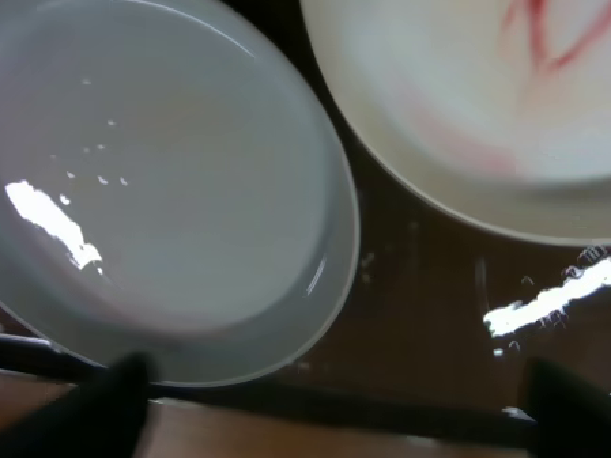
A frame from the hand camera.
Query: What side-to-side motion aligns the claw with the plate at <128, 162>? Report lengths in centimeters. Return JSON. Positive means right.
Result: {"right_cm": -9.2}
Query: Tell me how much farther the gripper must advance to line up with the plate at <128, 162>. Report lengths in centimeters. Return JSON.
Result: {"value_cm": 11.2}
